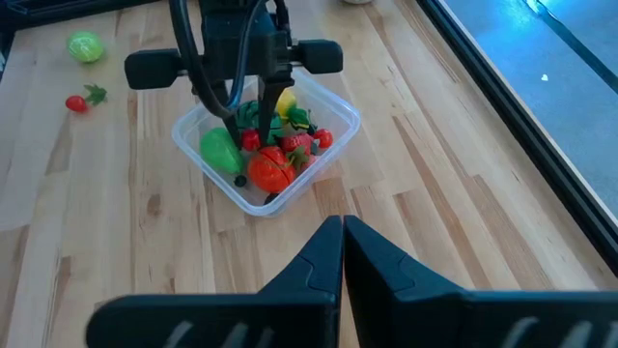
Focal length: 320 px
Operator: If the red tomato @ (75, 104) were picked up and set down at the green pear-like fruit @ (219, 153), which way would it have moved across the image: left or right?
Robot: right
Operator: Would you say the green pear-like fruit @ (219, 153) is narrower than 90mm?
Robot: yes
